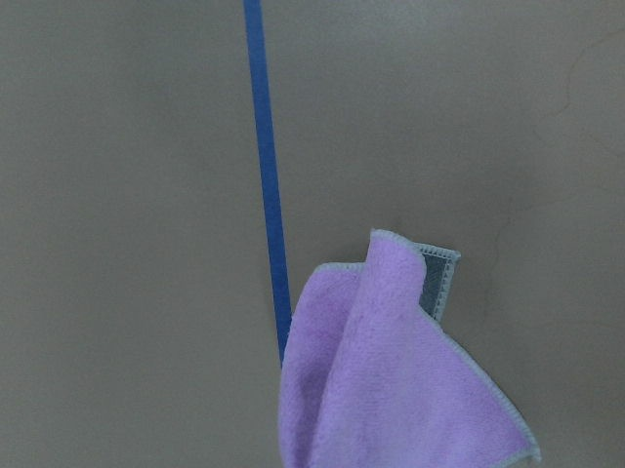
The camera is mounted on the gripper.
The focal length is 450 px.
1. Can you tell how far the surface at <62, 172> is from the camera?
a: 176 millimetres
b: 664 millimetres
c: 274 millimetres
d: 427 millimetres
c
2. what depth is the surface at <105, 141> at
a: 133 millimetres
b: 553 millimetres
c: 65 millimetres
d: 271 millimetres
d
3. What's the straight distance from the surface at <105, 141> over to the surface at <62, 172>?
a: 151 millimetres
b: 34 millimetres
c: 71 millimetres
b
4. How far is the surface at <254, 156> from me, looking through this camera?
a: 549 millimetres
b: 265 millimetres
b
